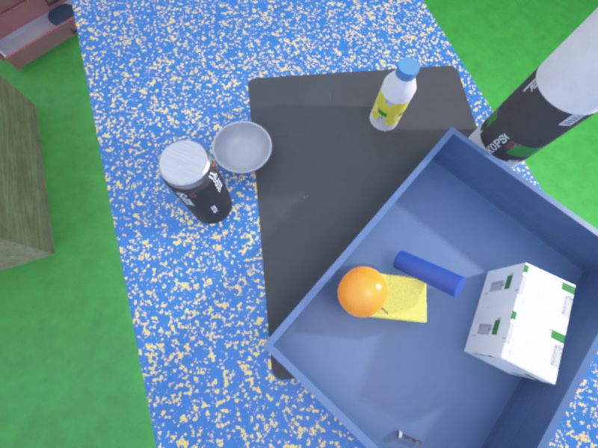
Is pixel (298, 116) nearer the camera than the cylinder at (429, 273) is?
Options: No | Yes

No

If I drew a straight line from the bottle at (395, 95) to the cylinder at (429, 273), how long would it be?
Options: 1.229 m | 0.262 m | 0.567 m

0.262 m

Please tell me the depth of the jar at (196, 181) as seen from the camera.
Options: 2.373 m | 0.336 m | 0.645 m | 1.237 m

0.336 m

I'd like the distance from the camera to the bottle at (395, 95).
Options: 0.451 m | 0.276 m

0.451 m

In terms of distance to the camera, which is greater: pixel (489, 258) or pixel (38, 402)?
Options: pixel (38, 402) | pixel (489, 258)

pixel (38, 402)

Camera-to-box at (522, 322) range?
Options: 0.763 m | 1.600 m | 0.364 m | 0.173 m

0.364 m

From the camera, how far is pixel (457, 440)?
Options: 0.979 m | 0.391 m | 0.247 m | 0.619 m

0.391 m

